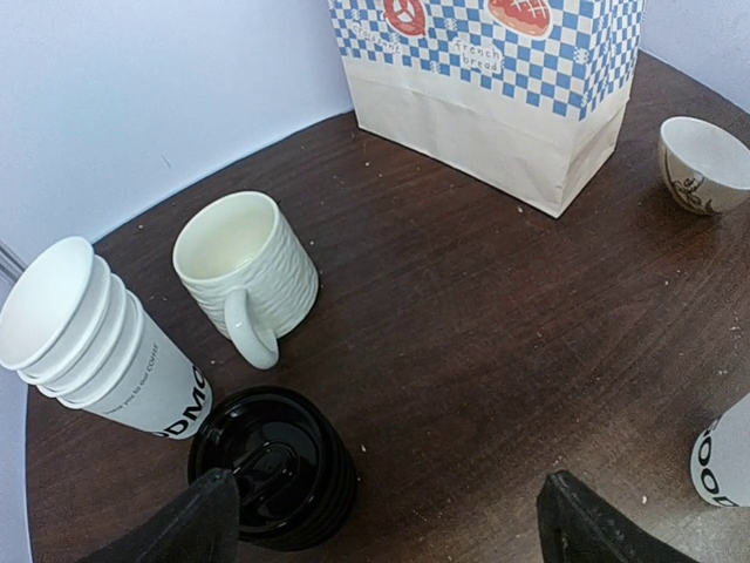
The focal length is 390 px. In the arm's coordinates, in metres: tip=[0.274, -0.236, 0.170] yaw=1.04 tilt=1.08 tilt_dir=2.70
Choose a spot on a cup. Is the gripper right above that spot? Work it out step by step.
Cup: pixel (236, 287)
Going straight down, the gripper lands at: (426, 526)
Error right in the picture ≈ -0.119 m
Error up in the picture ≈ 0.141 m
Picture right, in the arm's axes = (cos(yaw), sin(yaw)) = (cos(1.04), sin(1.04)) = (0.506, 0.862)
Picture up, in the arm's axes = (-sin(yaw), cos(yaw)) = (-0.862, 0.506)
Move = error right × picture right + error up × picture up = -0.119 × (0.506, 0.862) + 0.141 × (-0.862, 0.506) = (-0.182, -0.031) m
New position = tip + move = (0.274, -0.236) + (-0.182, -0.031) = (0.092, -0.267) m
Length of the move = √((-0.182)² + (-0.031)²) = 0.185 m
Lined up (within 0.02 m)? 0.185 ≥ 0.02, so no
